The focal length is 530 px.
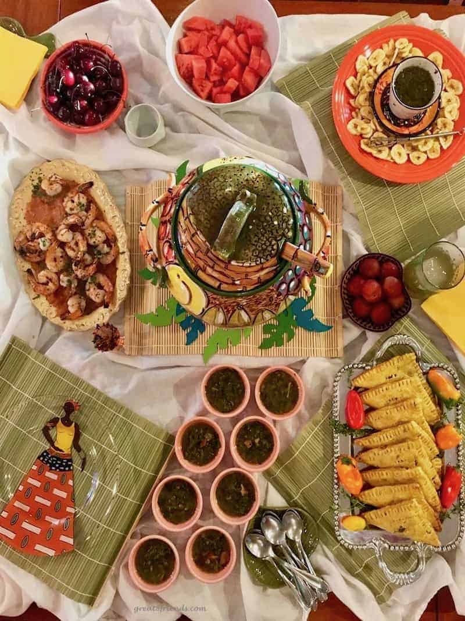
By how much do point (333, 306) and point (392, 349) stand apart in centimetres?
18

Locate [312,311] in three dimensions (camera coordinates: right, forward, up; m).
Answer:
(0.20, 1.36, 0.00)

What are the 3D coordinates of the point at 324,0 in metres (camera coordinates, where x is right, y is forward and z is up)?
(0.26, 1.49, 0.87)

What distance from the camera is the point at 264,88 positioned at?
146 cm

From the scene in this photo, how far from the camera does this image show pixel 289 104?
141 cm

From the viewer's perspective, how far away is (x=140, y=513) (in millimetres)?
1300

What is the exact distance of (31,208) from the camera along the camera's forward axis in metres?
1.37

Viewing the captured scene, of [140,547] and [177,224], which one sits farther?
[140,547]

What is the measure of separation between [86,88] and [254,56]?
16.9 inches

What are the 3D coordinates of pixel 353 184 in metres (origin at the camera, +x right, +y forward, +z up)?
(0.32, 1.39, 0.33)

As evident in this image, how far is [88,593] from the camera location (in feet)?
4.17

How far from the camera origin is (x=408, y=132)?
4.33ft

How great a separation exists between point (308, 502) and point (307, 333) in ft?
1.38

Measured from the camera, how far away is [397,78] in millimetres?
1288

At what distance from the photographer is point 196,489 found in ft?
4.22

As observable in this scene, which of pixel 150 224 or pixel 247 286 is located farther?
pixel 150 224

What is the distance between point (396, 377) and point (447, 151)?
0.58 metres

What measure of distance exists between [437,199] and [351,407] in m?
0.59

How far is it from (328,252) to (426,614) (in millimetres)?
972

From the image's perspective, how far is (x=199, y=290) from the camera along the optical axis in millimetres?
914
